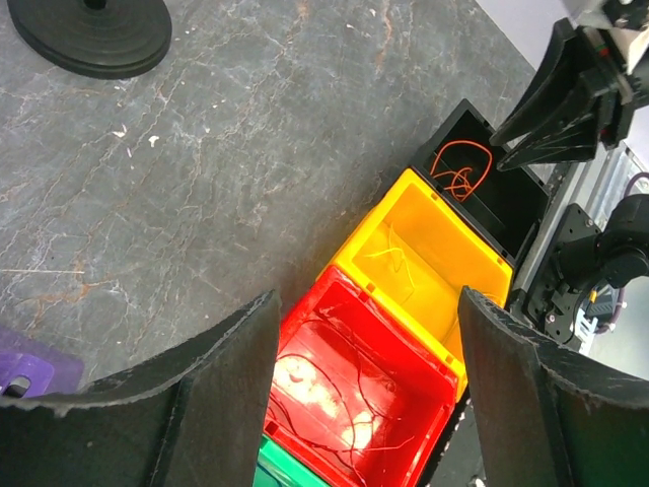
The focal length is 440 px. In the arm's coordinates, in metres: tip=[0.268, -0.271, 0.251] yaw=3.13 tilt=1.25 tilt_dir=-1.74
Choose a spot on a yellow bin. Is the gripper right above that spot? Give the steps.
Yellow bin: at (414, 254)
Where the gripper would land: (241, 356)
Error right in the image: about 0.166 m
Error up in the image: about 0.111 m
Image right, in the arm's axes = (cos(yaw), sin(yaw)) = (cos(3.13), sin(3.13)) = (-1.000, 0.012)
Image up, in the arm's axes = (-sin(yaw), cos(yaw)) = (-0.012, -1.000)
Move = error right * image right + error up * image up = 0.166 * (-1.000, 0.012) + 0.111 * (-0.012, -1.000) = (-0.167, -0.109) m
New position = tip + move = (0.268, -0.271) + (-0.167, -0.109) = (0.101, -0.380) m
Distance to move = sqrt((-0.167)^2 + (-0.109)^2) = 0.199 m
Lined up (within 0.02 m)? 0.199 >= 0.02, so no
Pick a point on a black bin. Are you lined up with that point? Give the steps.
Black bin: at (503, 208)
Where the gripper would land: (241, 356)
Error right in the image: about 0.286 m
Error up in the image: about 0.182 m
Image right, in the arm's axes = (cos(yaw), sin(yaw)) = (cos(3.13), sin(3.13)) = (-1.000, 0.012)
Image up, in the arm's axes = (-sin(yaw), cos(yaw)) = (-0.012, -1.000)
Move = error right * image right + error up * image up = 0.286 * (-1.000, 0.012) + 0.182 * (-0.012, -1.000) = (-0.288, -0.179) m
New position = tip + move = (0.268, -0.271) + (-0.288, -0.179) = (-0.020, -0.450) m
Distance to move = sqrt((-0.288)^2 + (-0.179)^2) = 0.339 m
Lined up (within 0.02 m)? 0.339 >= 0.02, so no
